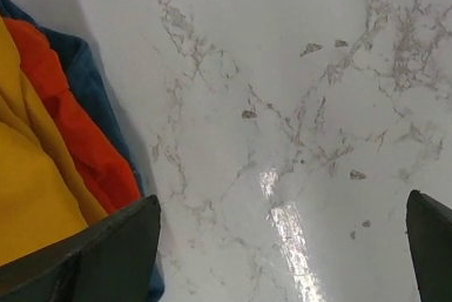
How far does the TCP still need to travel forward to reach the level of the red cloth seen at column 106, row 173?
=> 9 cm
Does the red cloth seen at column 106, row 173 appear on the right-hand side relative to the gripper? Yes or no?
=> No
